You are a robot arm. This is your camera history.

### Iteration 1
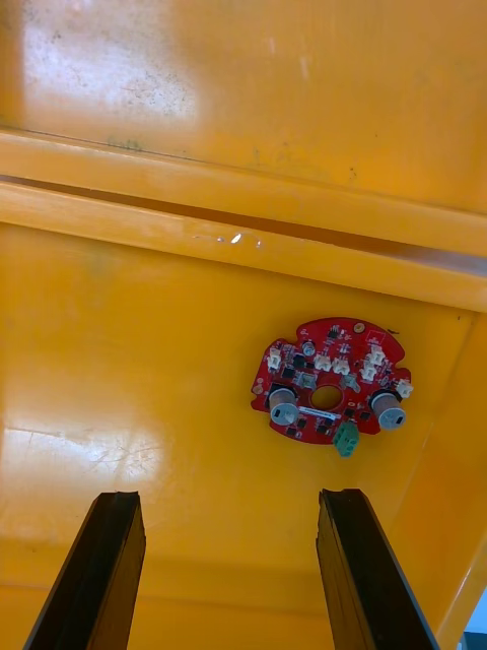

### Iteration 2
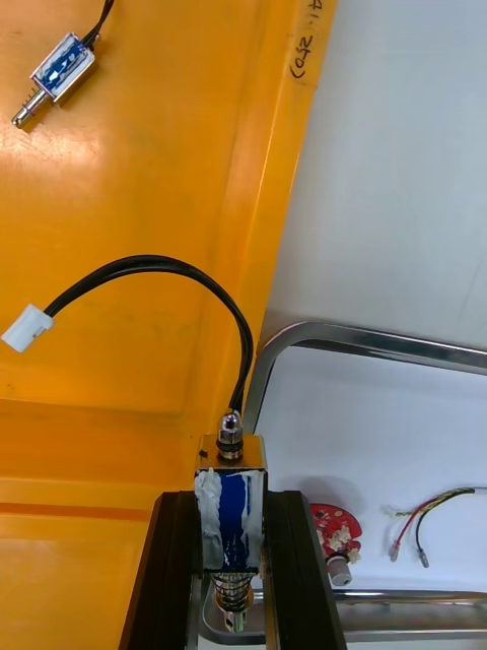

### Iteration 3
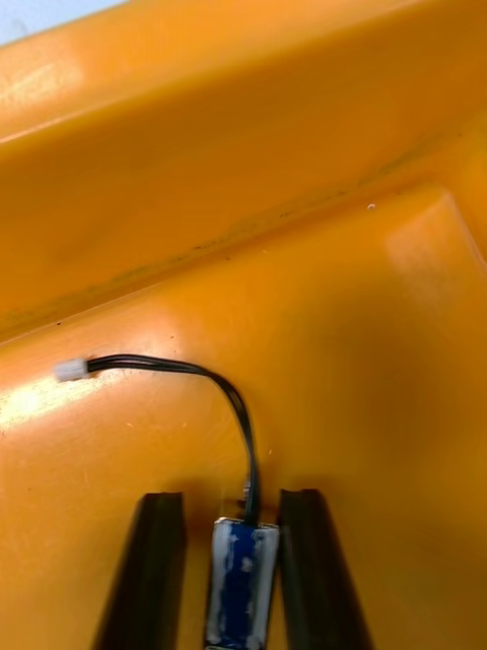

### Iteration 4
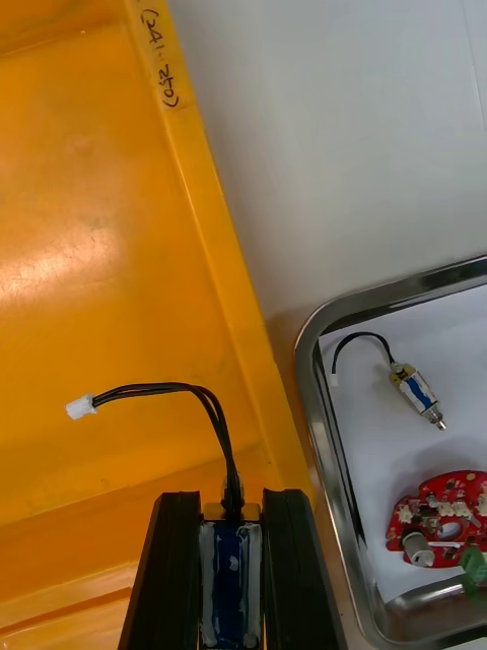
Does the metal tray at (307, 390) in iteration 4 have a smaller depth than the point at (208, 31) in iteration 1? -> No.
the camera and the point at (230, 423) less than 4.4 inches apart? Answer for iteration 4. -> No.
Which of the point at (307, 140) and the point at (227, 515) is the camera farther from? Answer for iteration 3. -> The point at (227, 515).
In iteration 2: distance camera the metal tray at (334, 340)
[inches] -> Roughly 10 inches.
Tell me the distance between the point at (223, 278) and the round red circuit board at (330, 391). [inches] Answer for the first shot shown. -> Roughly 4 inches.
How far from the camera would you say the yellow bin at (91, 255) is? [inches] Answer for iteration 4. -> Roughly 9 inches.
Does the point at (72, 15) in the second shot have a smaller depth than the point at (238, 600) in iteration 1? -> Yes.
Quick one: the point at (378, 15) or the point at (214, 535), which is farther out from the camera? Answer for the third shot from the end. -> The point at (378, 15).
